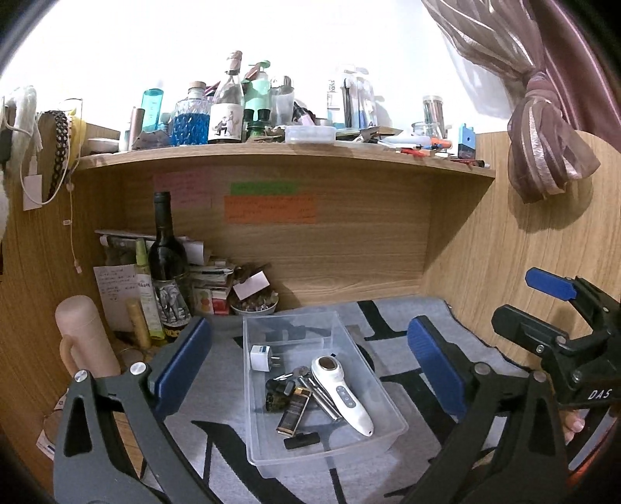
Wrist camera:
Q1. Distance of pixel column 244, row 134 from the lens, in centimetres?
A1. 32.4 centimetres.

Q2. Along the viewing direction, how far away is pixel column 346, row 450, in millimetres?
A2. 170 millimetres.

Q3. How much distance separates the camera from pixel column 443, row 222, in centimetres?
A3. 53.4 centimetres.

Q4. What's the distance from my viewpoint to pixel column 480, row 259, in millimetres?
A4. 415 millimetres.

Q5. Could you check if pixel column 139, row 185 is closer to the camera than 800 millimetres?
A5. Yes.

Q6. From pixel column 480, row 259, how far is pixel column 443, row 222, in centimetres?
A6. 15.2 centimetres.

